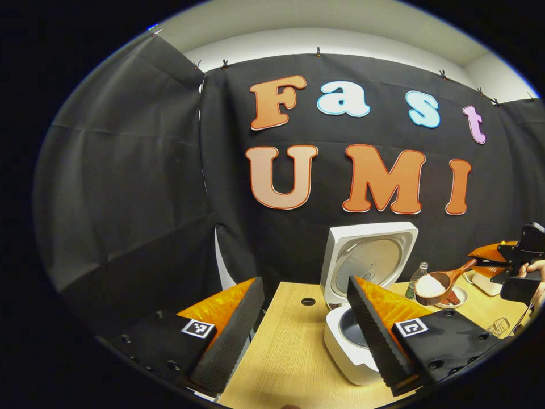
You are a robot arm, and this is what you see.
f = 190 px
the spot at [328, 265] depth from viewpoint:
304 millimetres
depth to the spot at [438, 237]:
556 millimetres
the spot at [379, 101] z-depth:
540 millimetres
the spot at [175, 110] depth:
594 millimetres
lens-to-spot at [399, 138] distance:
548 millimetres
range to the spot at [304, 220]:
740 millimetres
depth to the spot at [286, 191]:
731 millimetres
